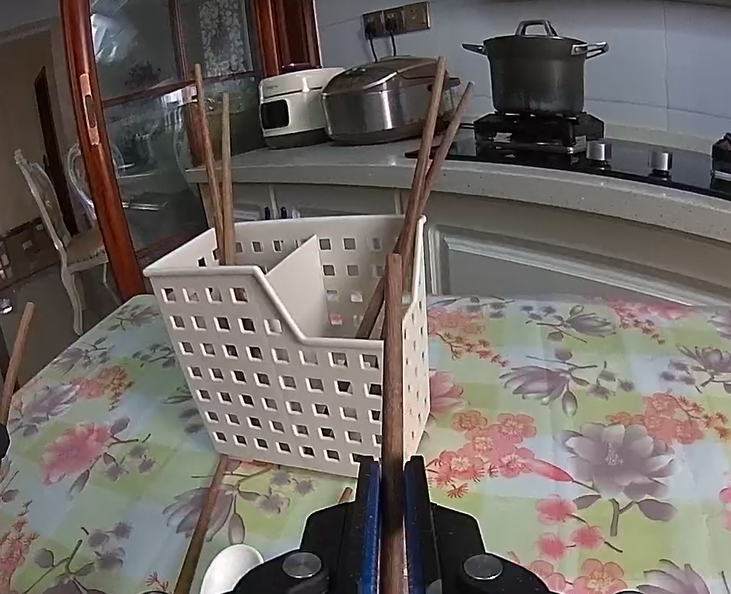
I'm checking: the kitchen counter at pixel <659, 192> further than 40 inches from the camera? Answer yes or no. Answer: No.
How far away from the viewer does the basket at pixel <294, 379> sit? Answer: About 10.4 inches.
So which is further, the point at <159, 536> or the point at <728, 151>? Answer: The point at <728, 151>.
Estimate the camera's range to the point at <156, 253>. Answer: About 58.8 inches.
Where along the depth axis is the point at <585, 27>, counting from the camera? Answer: About 38.1 inches.
